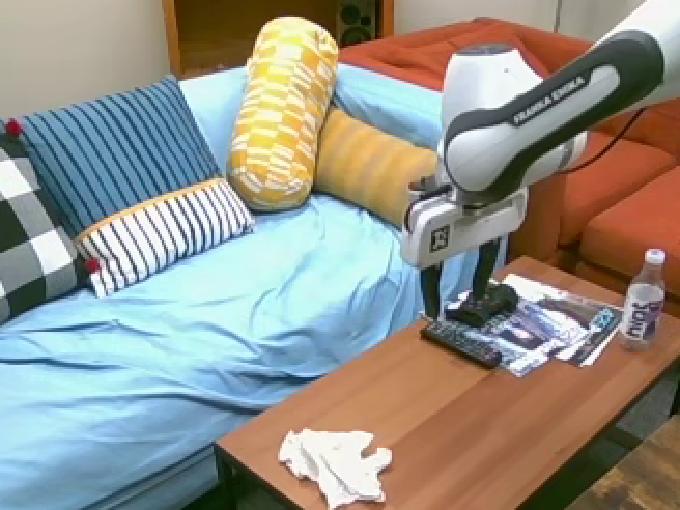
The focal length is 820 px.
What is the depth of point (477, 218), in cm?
105.4
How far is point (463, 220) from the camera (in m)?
1.037
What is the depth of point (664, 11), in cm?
71.8
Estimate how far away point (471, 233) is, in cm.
105.5
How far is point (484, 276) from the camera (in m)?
1.134
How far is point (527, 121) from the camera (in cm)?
80.1
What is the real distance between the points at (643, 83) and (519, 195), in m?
0.356
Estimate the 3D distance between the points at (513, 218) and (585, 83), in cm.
35.2
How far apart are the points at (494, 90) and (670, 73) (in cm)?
23.7
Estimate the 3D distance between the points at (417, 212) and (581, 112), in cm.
27.0
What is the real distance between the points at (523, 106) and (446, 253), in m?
0.274
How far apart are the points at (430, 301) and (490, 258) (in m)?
0.105
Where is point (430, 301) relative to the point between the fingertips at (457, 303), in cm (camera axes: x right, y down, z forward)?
-4.0, -0.1, -4.0
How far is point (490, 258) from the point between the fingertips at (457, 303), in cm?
7.7
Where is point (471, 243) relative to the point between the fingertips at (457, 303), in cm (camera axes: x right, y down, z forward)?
1.2, -7.4, -7.3
